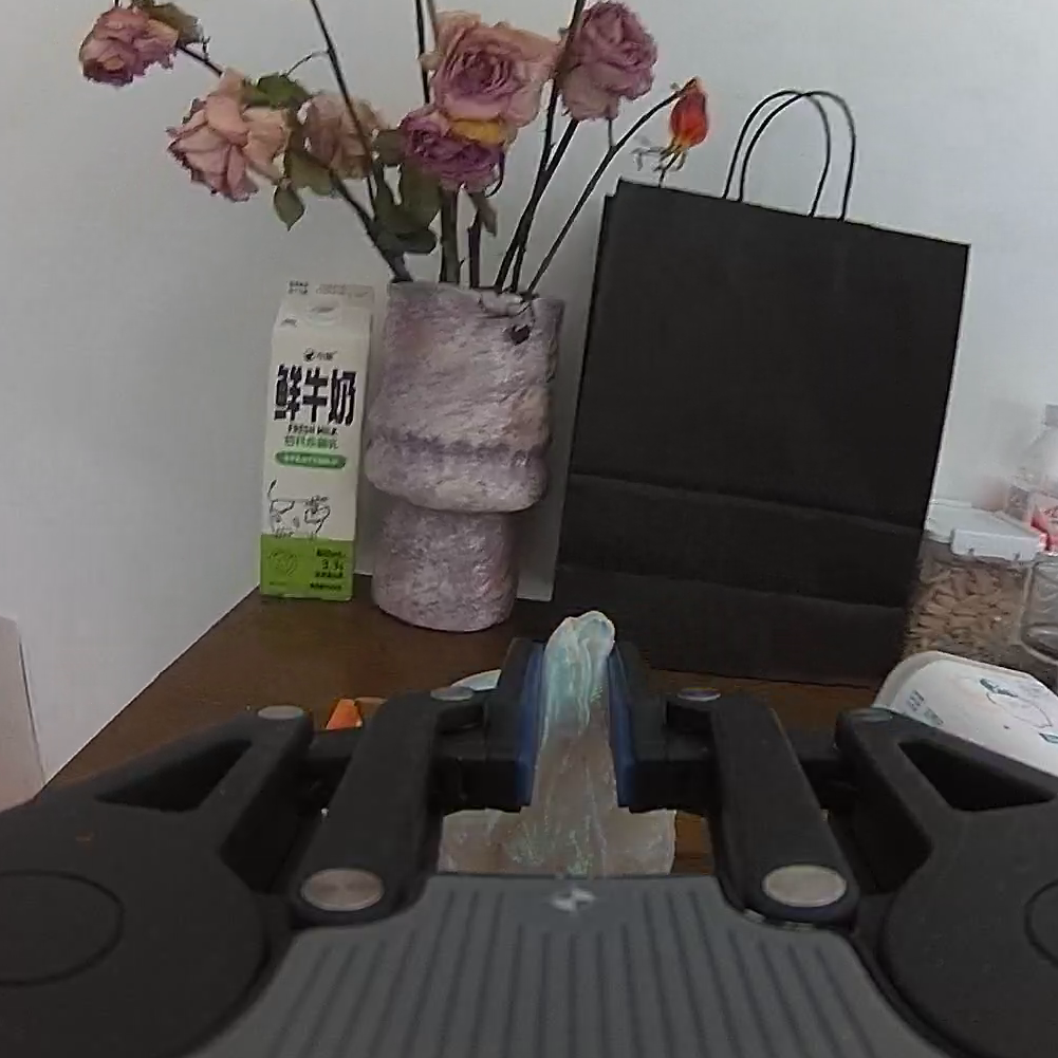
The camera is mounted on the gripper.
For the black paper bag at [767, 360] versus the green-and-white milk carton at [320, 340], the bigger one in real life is the black paper bag.
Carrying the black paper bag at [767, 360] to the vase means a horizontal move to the left in the frame.
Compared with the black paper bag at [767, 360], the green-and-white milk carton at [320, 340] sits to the left in the photo.
